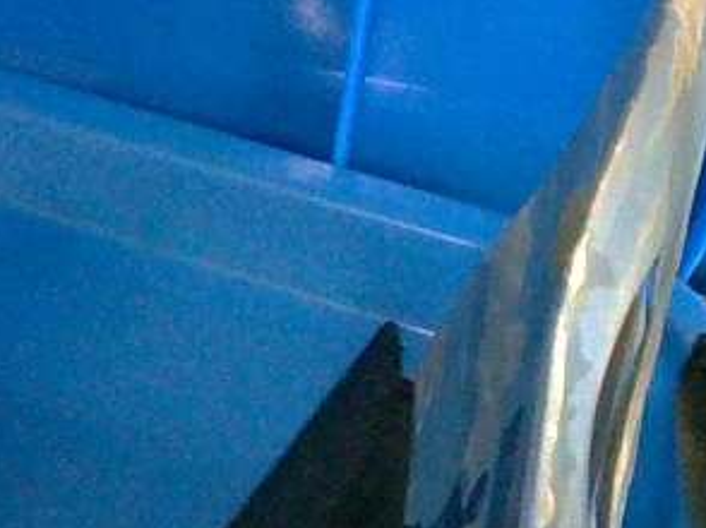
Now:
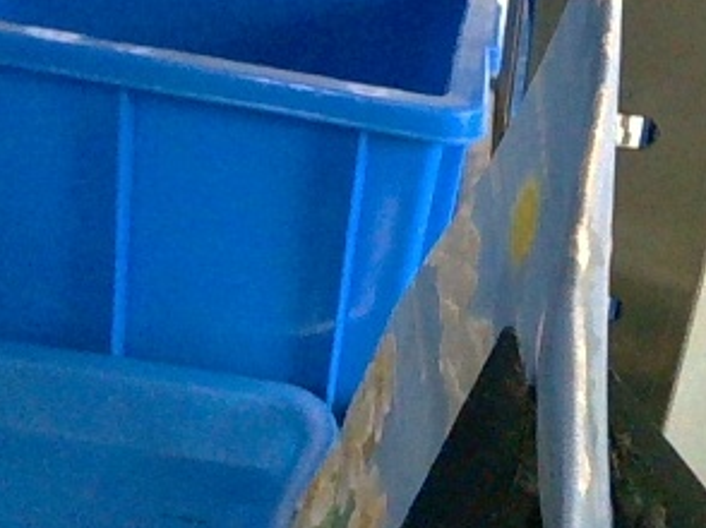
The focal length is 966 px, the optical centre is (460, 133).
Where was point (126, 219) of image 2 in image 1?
out of view
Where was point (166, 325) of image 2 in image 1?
[429, 121]
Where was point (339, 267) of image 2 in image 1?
out of view
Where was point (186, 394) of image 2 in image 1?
[458, 239]
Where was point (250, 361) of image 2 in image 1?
hidden
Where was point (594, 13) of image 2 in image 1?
moved
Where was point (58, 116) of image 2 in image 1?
out of view
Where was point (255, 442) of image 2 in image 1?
hidden
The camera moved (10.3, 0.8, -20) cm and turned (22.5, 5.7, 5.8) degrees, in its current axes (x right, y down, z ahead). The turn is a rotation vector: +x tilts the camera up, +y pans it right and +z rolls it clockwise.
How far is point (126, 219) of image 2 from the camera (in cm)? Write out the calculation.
Match in image 1: out of view, so can't triangulate
Depth by eye ~ 40.8 cm
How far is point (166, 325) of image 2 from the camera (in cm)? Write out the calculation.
Match in image 1: (429, 121)
Lens distortion: small
With the camera's turn undone = (429, 121) rotated by (-22.5, -5.7, -5.8) degrees = (344, 529)
Parallax in y = 529 - 325 = 204 px
Pixels from centre = 529 - 133 = 396 px
Depth = (focal length * move down - pixels from centre * move ahead) / parallax = (966 * 0.8 - 396 * (-20)) / 204 = (772.8 - (-7920)) / 204 = 8692.8 / 204 = 42.6 cm
